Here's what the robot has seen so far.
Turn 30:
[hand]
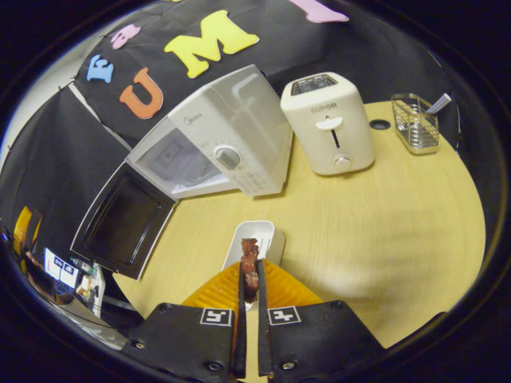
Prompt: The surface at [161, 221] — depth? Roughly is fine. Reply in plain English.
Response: Its depth is about 493 mm.

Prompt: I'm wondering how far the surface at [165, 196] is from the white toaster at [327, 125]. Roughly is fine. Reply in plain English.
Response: Roughly 524 mm in a straight line.

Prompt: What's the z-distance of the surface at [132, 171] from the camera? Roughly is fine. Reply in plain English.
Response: 422 mm or so.

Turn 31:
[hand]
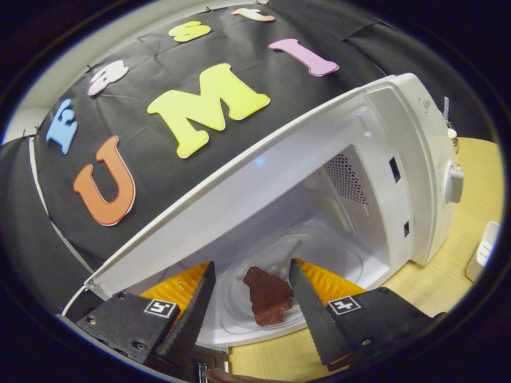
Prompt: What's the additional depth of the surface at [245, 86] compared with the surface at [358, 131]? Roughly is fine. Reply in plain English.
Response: Close to 375 mm.

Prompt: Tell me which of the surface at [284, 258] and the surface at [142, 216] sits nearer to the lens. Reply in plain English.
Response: The surface at [284, 258] is closer.

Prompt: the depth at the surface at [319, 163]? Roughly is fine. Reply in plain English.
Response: Roughly 97 mm.

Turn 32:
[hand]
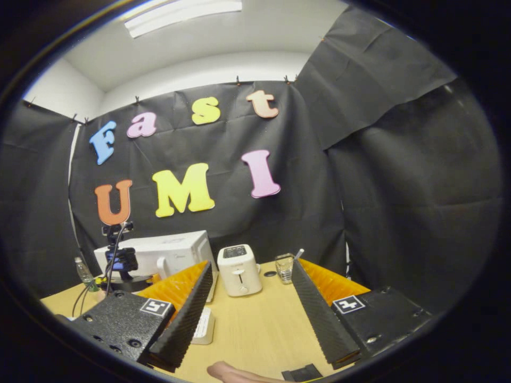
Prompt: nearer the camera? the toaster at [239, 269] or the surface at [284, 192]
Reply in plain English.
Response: Closer: the toaster at [239, 269]

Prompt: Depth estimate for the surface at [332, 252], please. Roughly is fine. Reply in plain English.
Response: About 867 mm from the camera.

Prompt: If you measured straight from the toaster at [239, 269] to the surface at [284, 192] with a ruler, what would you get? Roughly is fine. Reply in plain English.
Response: Somewhere around 579 mm.

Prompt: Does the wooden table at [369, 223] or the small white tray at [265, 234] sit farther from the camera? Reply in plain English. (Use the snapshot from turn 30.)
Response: Probably the small white tray.

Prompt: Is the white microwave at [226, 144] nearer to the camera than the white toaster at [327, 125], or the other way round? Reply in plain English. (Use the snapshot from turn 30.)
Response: Should be the white toaster.

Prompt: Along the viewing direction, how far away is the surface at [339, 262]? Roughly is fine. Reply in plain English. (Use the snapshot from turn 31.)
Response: It's roughly 203 mm from the lens.

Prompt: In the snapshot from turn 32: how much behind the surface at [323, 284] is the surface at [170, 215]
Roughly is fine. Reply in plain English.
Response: The gap is 770 mm.

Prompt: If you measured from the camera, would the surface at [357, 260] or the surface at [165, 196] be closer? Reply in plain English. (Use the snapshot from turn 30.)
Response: The closer one is the surface at [357, 260].

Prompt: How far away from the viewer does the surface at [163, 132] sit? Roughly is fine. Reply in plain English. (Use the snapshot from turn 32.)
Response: Roughly 944 mm.

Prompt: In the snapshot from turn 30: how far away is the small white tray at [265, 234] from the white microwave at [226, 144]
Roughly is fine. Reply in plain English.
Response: Close to 162 mm.

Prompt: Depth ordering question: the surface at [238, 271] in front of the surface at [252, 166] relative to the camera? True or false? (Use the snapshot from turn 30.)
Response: true

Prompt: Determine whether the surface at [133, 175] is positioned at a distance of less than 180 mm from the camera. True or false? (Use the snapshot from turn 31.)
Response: false

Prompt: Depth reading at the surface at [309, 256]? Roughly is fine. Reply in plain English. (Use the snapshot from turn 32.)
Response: Maybe 876 mm.

